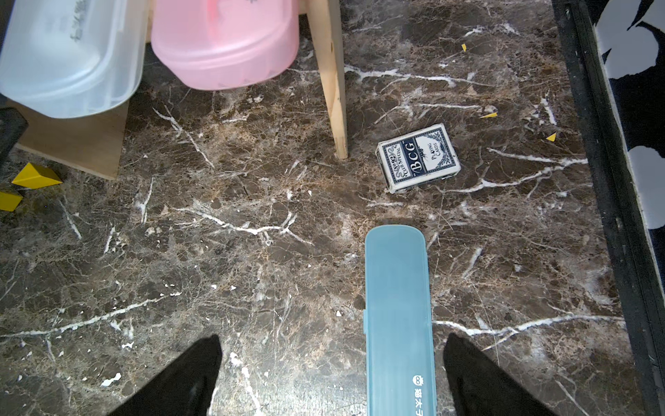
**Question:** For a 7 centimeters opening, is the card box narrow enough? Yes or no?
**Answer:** no

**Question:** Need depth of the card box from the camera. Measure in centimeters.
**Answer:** 30.6

